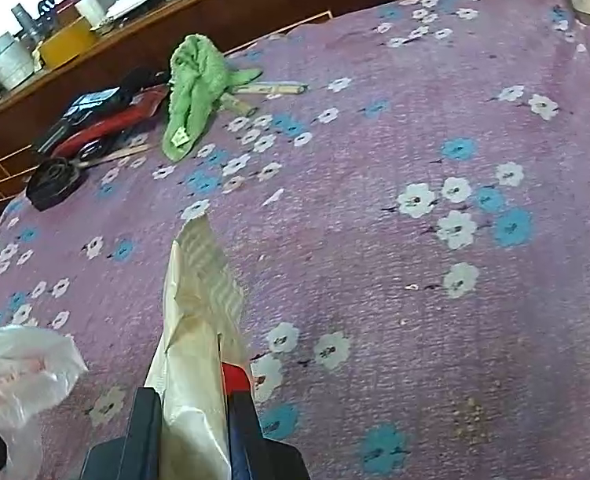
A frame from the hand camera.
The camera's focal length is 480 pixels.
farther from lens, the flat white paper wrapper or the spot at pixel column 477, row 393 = spot at pixel column 477, row 393
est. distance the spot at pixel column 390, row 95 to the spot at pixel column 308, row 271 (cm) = 19
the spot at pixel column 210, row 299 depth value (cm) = 13
